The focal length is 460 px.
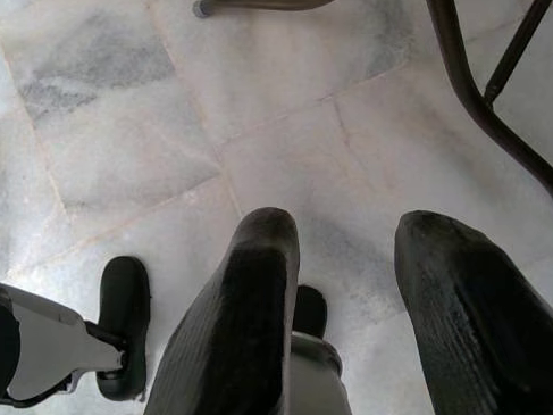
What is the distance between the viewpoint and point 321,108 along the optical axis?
0.689 metres

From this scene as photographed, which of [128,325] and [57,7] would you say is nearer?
[128,325]

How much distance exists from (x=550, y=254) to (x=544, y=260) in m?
0.012

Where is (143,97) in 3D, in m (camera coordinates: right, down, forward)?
(-0.211, -0.175, 0.722)

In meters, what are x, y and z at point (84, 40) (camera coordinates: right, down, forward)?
(-0.319, -0.277, 0.751)

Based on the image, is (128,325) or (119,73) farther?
(119,73)

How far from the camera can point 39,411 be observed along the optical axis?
26.51 inches

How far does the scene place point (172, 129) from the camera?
708 mm

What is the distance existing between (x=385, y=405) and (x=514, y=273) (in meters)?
0.623

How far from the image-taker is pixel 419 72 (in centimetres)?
68.1

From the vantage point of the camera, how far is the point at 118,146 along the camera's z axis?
0.714 meters

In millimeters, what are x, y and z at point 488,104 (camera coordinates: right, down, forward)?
(244, -119, 524)

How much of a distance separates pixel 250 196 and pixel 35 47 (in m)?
0.452

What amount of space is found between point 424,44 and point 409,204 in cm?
24.5

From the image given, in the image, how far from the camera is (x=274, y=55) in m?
0.710

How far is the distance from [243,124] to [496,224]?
0.393 m

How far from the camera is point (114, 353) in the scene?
0.569 meters

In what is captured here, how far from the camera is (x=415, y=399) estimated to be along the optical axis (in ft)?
2.054

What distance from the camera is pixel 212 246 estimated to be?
0.675m

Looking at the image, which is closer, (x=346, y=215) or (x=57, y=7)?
(x=346, y=215)

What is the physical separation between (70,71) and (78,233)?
270 millimetres
